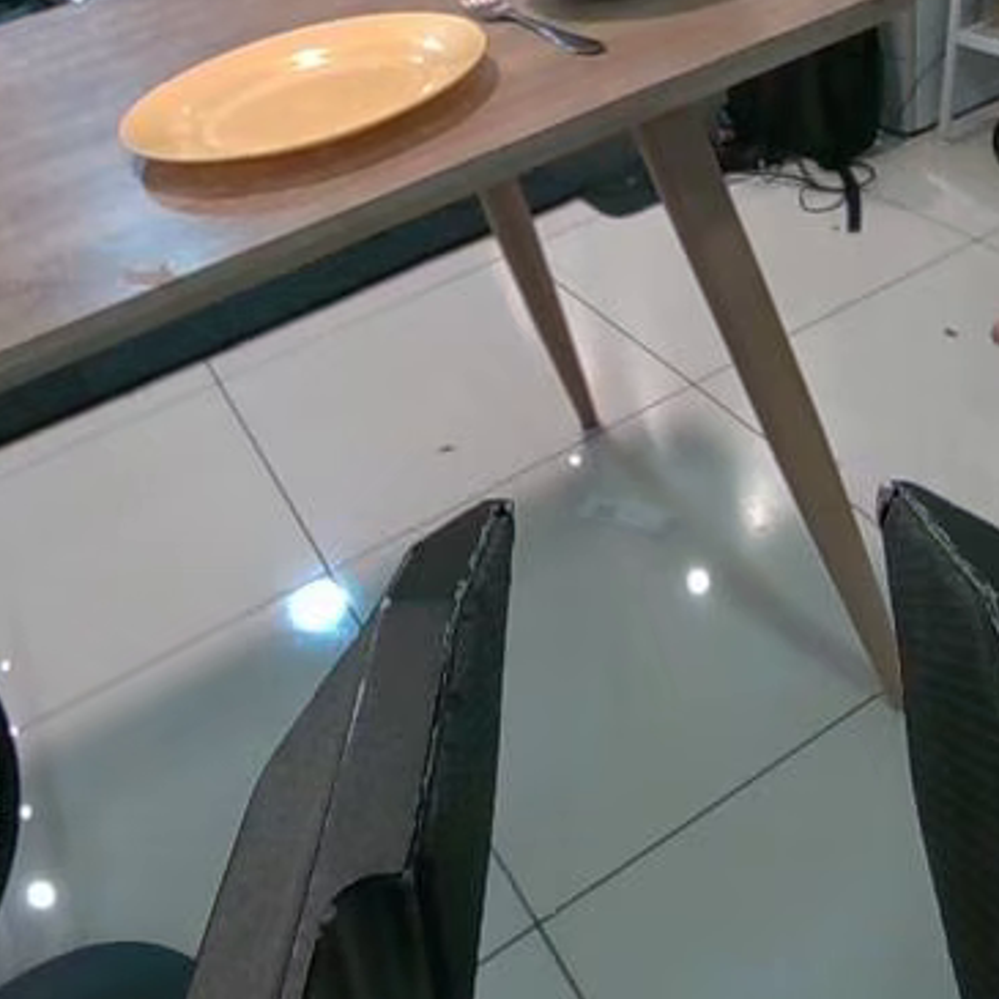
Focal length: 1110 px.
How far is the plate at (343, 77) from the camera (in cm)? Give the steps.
Actual size ~ 20.3 cm
Edge pixels: (121, 138), (485, 39)
Size in the image = sqrt((485 - 121)**2 + (138 - 39)**2) = 377 px
Depth = focal length * actual size / size in the image = 1110 * 20.3 / 377 = 59.8 cm
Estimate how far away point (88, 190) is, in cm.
57.9
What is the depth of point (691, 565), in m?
1.22
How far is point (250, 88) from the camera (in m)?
0.66
